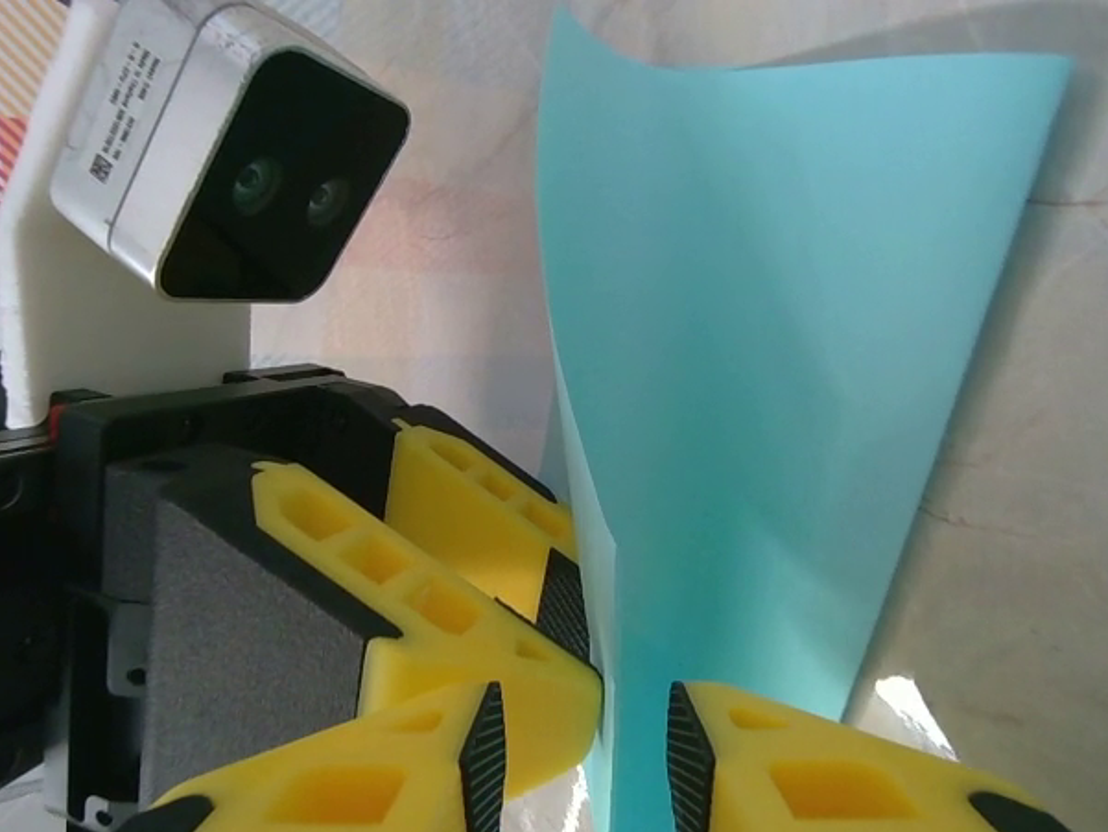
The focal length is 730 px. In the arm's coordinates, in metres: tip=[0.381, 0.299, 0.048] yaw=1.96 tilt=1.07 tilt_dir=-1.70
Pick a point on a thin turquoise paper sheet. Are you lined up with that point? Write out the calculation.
Thin turquoise paper sheet: pixel (777, 240)
Where the gripper would land, going straight down: (776, 670)
Offset right in the picture ≈ 0.002 m
Offset up in the picture ≈ 0.064 m
Picture right, in the arm's axes = (cos(yaw), sin(yaw)) = (cos(1.96), sin(1.96)) = (-0.379, 0.925)
Picture up, in the arm's axes = (-sin(yaw), cos(yaw)) = (-0.925, -0.379)
Move = offset right × picture right + offset up × picture up = 0.002 × (-0.379, 0.925) + 0.064 × (-0.925, -0.379) = (-0.060, -0.022) m
New position = tip + move = (0.381, 0.299) + (-0.060, -0.022) = (0.321, 0.277) m
Distance to move = √((-0.060)² + (-0.022)²) = 0.064 m
Lined up (within 0.02 m)? 0.064 ≥ 0.02, so no
